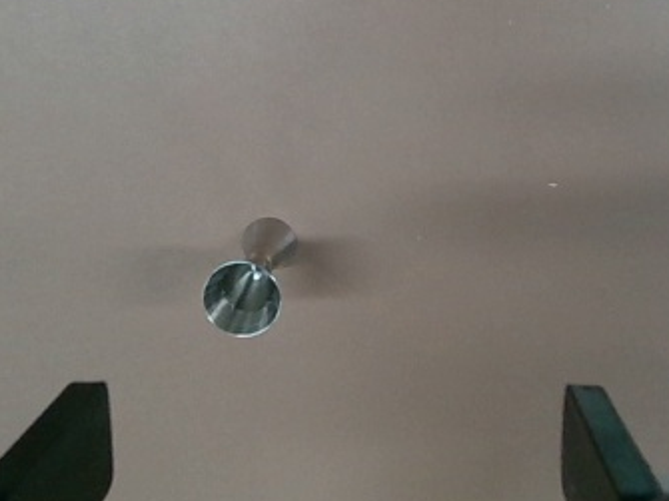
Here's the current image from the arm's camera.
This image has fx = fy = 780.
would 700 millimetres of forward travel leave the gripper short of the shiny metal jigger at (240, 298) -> No.
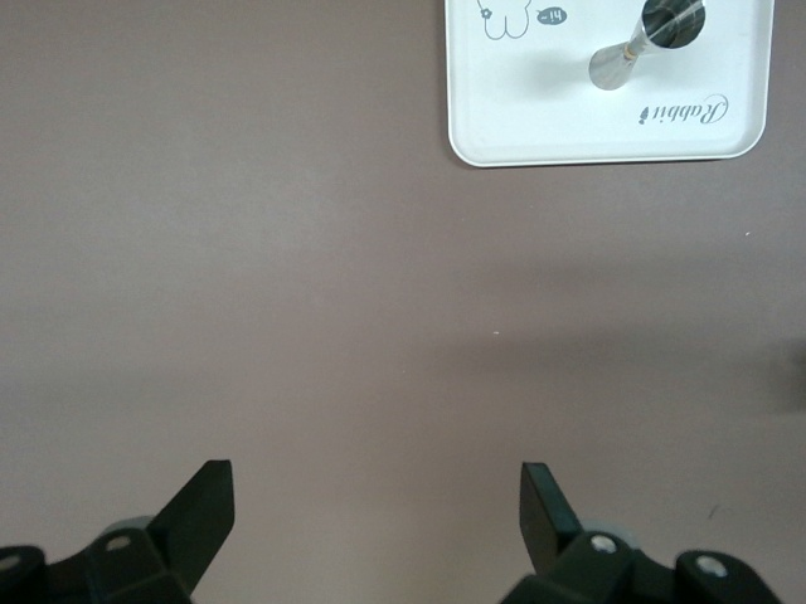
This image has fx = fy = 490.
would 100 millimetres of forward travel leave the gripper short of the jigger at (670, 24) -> Yes.
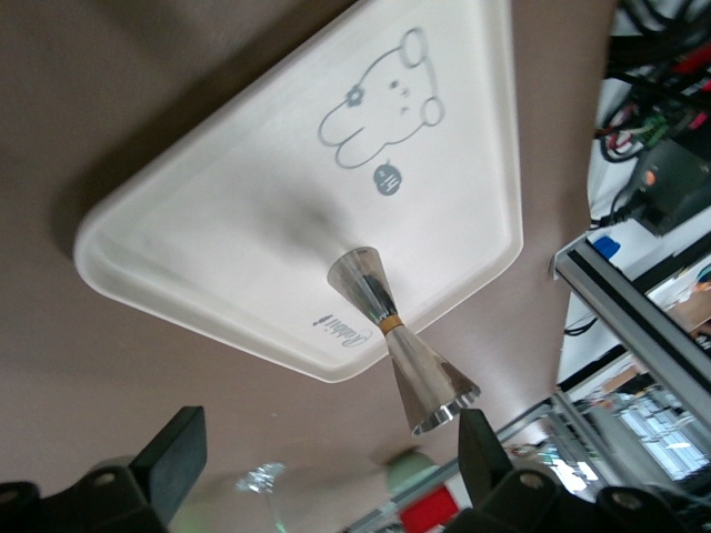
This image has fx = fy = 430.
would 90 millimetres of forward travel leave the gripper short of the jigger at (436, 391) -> No.
